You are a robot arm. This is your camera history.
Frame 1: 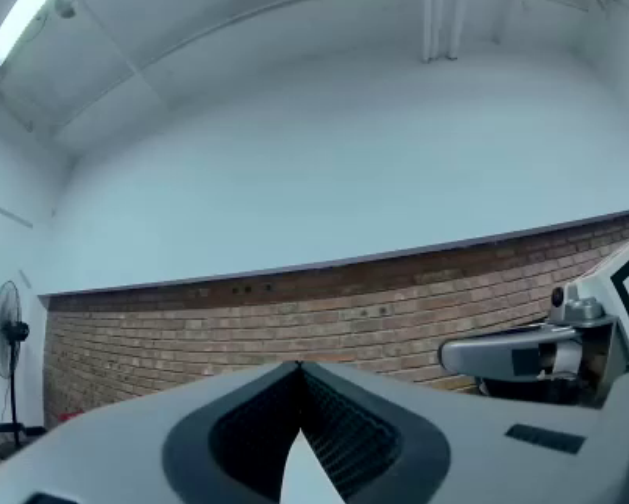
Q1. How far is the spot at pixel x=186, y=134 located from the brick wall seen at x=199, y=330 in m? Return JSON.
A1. {"value_m": 1.5}

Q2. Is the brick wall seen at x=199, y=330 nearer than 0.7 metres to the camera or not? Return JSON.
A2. {"value": false}

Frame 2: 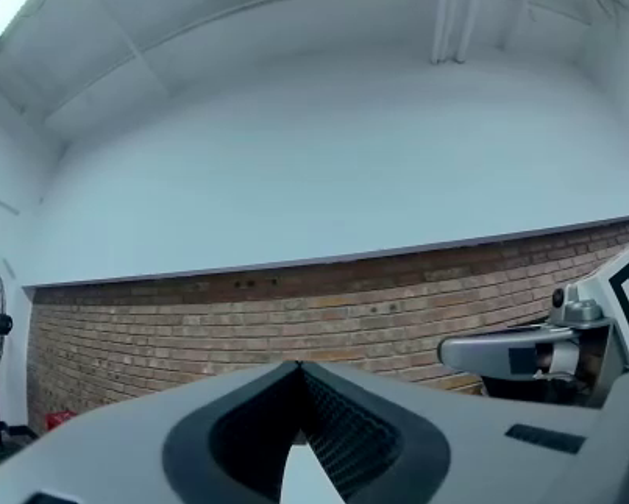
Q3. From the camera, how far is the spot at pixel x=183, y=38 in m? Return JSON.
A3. {"value_m": 1.3}

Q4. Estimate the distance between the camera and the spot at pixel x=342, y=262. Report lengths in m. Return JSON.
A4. {"value_m": 1.1}

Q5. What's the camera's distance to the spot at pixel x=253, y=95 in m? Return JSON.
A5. {"value_m": 1.5}

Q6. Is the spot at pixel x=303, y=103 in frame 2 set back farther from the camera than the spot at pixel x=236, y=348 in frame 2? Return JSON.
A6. {"value": true}

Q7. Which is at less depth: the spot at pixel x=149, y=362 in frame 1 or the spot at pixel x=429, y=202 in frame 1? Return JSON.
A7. {"value": "spot at pixel x=429, y=202 in frame 1"}

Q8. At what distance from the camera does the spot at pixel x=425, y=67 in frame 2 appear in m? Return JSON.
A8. {"value_m": 1.4}

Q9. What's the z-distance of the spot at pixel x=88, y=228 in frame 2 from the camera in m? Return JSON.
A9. {"value_m": 1.3}

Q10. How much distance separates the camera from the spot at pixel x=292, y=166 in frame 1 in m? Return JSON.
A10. {"value_m": 1.3}

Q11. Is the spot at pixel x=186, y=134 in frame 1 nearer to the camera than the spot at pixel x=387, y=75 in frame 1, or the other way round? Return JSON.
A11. {"value": "spot at pixel x=387, y=75 in frame 1"}

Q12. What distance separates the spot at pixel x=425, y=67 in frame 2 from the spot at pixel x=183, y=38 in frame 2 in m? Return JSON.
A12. {"value_m": 1.9}

